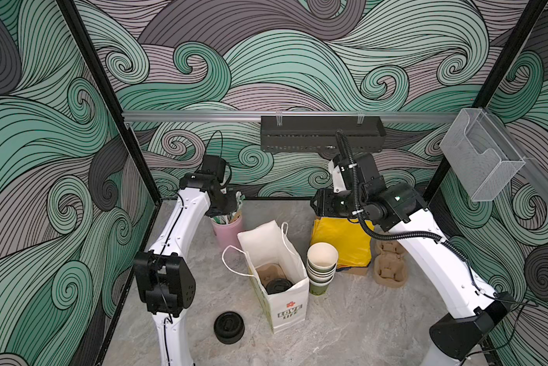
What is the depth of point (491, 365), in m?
0.827
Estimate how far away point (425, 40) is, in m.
0.814
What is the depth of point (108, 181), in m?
0.933
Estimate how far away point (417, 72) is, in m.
0.878
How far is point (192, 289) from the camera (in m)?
0.588
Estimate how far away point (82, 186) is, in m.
0.815
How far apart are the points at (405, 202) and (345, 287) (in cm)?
54.4
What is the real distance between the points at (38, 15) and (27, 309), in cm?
68.1
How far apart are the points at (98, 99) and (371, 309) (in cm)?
109.0
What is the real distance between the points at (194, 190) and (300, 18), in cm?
55.4
